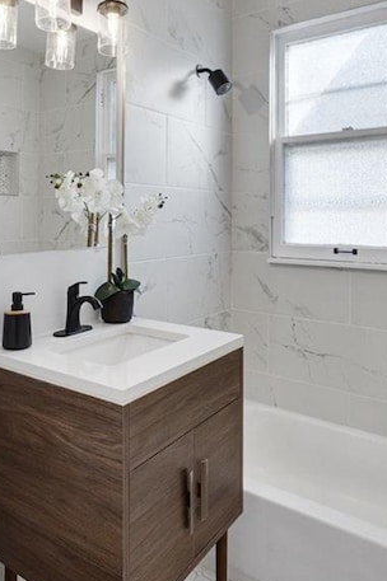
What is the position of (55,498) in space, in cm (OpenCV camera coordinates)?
(-34, 49, 123)

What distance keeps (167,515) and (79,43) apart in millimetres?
1427

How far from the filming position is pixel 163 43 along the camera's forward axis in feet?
6.34

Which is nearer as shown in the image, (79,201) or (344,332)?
(79,201)

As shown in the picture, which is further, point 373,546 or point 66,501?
point 373,546

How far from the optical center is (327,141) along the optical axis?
7.68 feet

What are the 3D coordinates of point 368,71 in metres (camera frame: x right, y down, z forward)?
(0.80, -1.03, 2.20)

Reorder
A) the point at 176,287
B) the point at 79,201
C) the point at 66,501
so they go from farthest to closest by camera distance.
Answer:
the point at 176,287
the point at 79,201
the point at 66,501

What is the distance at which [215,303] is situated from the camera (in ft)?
8.33

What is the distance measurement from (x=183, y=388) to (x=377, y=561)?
85 centimetres

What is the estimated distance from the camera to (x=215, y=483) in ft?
5.00

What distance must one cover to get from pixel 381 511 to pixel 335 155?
1.58 meters

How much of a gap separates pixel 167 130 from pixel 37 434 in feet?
4.40

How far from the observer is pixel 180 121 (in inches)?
82.6

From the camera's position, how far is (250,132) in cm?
251

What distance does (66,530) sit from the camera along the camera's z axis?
1226mm

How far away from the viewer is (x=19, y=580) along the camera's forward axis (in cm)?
155

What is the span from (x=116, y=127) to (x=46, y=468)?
1.14 metres

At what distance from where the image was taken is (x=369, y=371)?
235 centimetres

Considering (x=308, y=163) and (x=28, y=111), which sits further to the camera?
(x=308, y=163)

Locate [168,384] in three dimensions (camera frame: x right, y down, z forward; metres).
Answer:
(-0.07, 0.22, 1.24)

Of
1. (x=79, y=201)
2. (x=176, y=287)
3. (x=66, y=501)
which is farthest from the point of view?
(x=176, y=287)

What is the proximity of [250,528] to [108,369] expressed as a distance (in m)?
0.99
